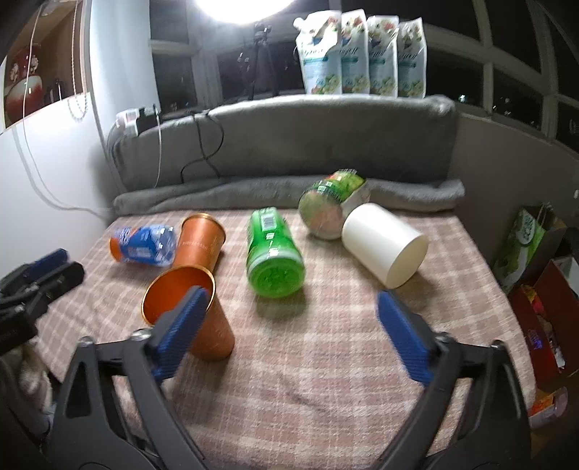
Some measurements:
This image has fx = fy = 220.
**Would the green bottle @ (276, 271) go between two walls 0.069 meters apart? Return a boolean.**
True

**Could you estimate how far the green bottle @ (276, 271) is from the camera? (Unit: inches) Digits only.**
9.2

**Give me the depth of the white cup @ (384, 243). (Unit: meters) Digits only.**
0.223

